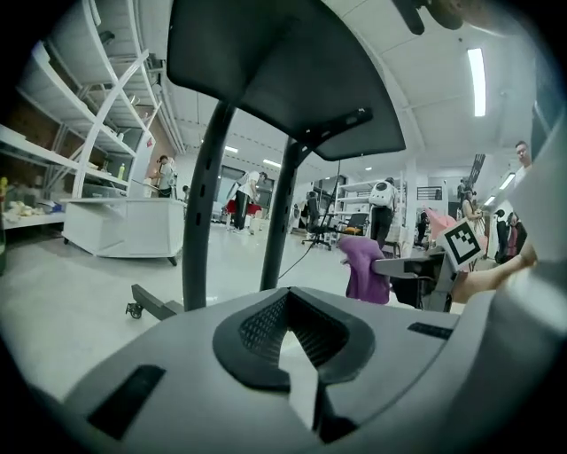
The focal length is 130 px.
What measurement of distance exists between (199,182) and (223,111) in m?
0.157

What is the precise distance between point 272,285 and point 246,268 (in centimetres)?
72.4

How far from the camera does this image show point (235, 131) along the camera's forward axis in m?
3.423

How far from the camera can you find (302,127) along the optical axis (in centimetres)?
28.5

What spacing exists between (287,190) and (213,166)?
0.188 m

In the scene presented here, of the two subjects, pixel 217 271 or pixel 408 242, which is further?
pixel 408 242

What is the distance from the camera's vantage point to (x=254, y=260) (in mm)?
1258

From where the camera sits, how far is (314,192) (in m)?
2.748

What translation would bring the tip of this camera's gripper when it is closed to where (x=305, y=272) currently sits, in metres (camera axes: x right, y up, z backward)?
(0.173, -0.379, -1.022)

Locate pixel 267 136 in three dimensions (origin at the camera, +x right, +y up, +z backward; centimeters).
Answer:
(-49.6, 260.7, -354.0)

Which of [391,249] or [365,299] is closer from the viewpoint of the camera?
[365,299]

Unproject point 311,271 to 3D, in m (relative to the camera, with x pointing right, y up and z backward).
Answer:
(0.245, -0.442, -1.173)

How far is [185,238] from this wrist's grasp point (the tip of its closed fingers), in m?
0.220

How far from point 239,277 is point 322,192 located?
5519 mm

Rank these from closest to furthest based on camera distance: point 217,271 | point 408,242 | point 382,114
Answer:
point 382,114 < point 217,271 < point 408,242

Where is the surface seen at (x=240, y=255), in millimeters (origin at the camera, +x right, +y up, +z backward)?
(-450, -328, -1305)

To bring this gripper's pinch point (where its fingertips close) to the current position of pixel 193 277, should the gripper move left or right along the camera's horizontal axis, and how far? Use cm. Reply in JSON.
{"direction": "left", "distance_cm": 18.5}

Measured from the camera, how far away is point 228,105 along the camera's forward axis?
20.9 cm

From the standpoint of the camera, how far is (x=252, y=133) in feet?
11.432

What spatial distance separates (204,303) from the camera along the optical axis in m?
0.239

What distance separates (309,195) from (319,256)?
4.683 feet

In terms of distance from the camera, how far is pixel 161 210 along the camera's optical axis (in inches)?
24.89

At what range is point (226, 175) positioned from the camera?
5054 mm

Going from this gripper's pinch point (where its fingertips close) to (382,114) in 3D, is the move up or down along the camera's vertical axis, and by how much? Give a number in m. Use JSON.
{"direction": "up", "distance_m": 0.262}

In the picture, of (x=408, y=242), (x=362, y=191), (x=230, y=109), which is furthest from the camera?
(x=362, y=191)

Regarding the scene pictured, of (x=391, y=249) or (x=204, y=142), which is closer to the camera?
(x=204, y=142)

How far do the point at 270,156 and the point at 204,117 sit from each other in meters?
2.636
